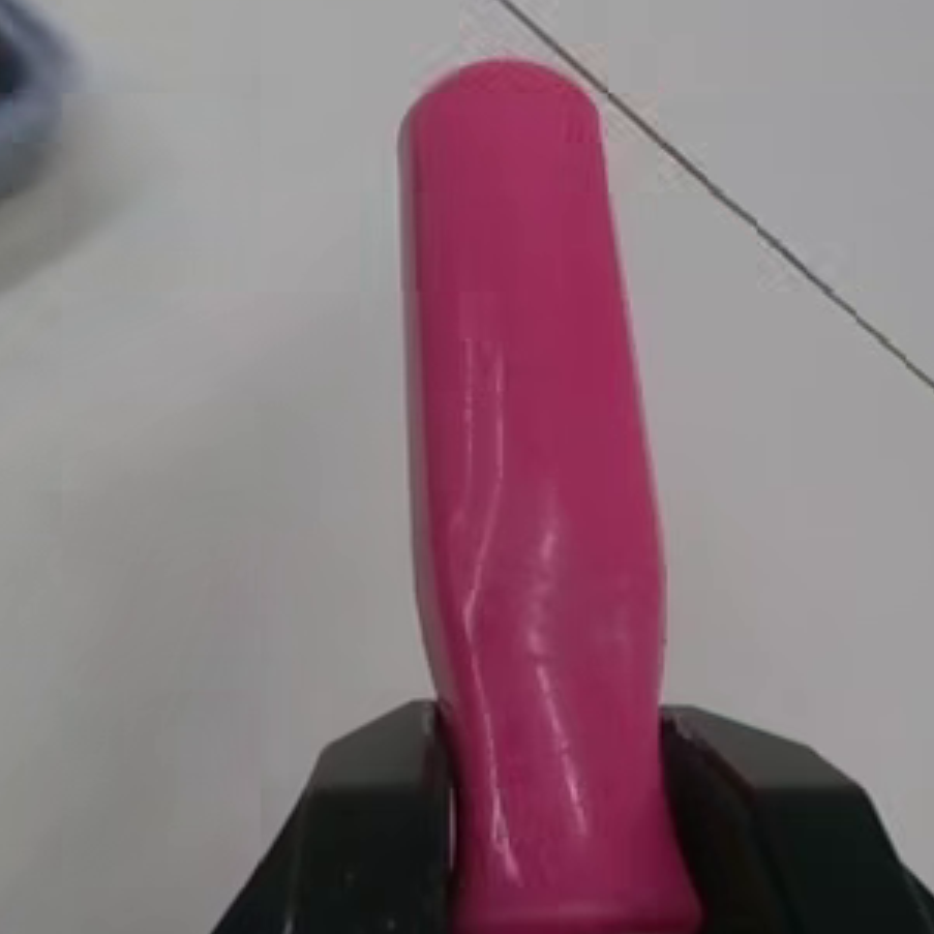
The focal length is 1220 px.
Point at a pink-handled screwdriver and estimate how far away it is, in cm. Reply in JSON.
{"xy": [532, 470], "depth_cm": 10.1}
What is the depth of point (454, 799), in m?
0.092
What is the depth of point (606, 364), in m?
0.108
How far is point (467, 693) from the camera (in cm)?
9.4
